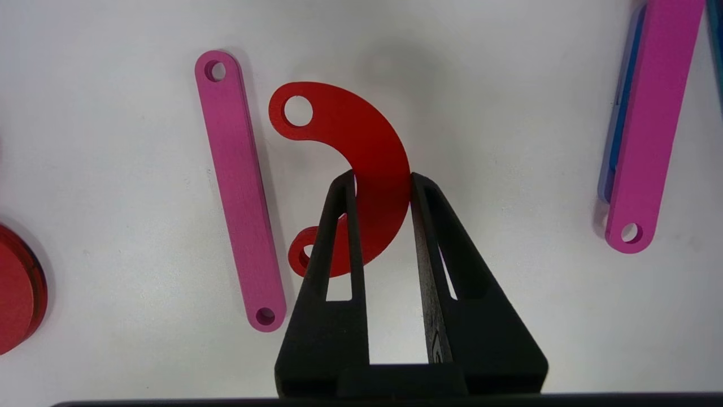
The breadth of the pink bar located at x=240, y=191 is about 2 cm.
The overall length of the pink bar located at x=240, y=191 works out to 13 cm.
The z-distance from the camera to the pink bar located at x=240, y=191 is 16 cm.
